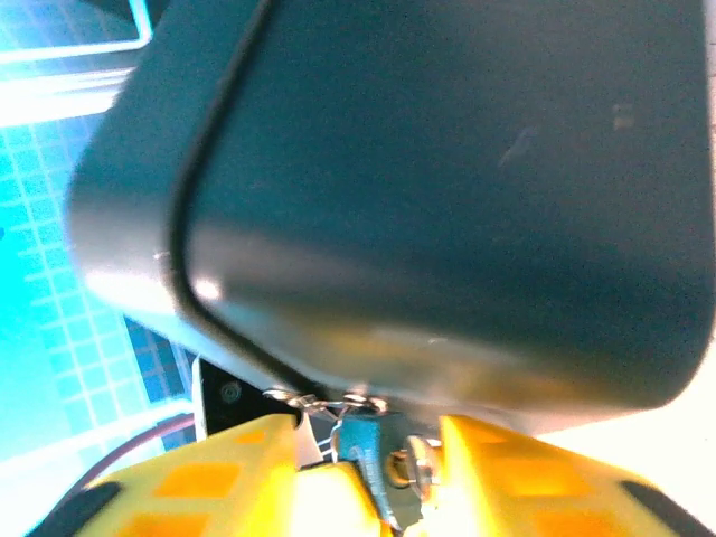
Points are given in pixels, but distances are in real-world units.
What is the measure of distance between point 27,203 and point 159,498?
29.49 inches

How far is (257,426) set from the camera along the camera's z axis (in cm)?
8.4

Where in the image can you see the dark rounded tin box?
[448, 201]

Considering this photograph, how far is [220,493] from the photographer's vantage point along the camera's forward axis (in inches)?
2.43

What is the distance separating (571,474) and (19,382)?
0.769 metres

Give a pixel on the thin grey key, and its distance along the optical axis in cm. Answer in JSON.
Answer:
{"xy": [417, 469], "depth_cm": 9.9}

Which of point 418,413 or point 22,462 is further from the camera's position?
point 22,462

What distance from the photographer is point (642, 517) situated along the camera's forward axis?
55 mm

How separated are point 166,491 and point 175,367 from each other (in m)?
0.683

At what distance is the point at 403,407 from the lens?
0.098 meters

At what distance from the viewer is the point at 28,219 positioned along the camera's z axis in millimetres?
636

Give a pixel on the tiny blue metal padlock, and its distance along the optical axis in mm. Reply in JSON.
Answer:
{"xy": [359, 440], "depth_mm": 105}

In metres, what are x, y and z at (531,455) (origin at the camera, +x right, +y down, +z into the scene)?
(0.028, 0.030, 0.071)

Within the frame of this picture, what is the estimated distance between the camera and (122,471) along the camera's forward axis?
6.8 cm

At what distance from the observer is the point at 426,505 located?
0.336 ft

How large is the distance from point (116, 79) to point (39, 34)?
0.118 m

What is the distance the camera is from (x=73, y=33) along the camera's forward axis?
21.85 inches

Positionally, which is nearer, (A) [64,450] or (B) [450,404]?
(B) [450,404]

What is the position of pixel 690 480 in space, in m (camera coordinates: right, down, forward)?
(0.134, 0.084, 0.175)

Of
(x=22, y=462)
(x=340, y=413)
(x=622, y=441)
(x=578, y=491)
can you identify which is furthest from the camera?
(x=22, y=462)
